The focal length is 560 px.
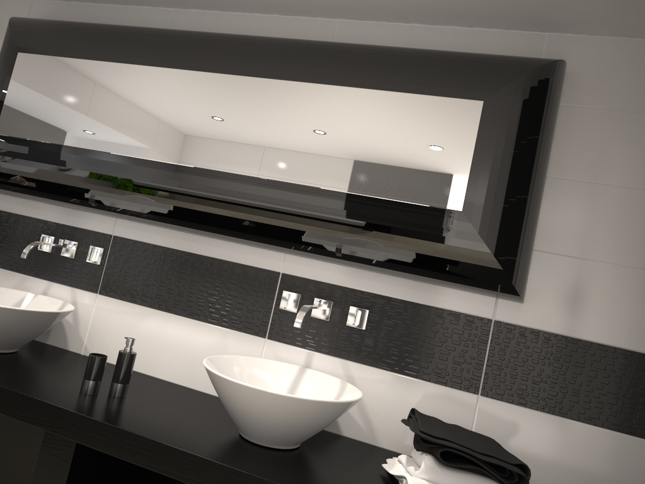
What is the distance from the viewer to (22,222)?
275 cm

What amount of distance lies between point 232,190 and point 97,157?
2.15 feet

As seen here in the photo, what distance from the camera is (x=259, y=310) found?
232 cm

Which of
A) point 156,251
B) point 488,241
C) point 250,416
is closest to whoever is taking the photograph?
point 250,416

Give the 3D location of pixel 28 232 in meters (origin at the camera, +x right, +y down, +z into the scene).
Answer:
(-1.44, 0.05, 2.73)

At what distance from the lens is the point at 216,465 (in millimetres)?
1583

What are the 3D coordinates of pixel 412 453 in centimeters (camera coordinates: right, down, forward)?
(31, 79, 193)

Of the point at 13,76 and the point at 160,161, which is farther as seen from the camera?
the point at 13,76

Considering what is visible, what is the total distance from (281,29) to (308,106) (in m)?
0.59

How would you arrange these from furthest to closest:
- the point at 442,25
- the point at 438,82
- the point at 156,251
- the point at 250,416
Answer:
1. the point at 156,251
2. the point at 442,25
3. the point at 438,82
4. the point at 250,416

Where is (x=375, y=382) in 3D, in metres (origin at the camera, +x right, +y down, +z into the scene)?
(0.20, 0.61, 2.14)

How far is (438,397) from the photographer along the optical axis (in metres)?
2.07

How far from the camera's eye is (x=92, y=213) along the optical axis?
104 inches

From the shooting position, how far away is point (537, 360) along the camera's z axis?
1.99 meters

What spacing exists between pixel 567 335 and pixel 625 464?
0.45 metres

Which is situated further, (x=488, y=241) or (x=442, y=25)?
(x=442, y=25)

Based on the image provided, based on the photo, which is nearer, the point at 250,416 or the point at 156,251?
the point at 250,416

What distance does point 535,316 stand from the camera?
2.01 meters

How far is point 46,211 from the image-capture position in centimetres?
272

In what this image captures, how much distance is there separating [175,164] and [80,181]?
478 mm

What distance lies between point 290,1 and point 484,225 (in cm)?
127

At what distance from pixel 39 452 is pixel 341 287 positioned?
1.17 meters

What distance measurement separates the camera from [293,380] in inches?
84.5
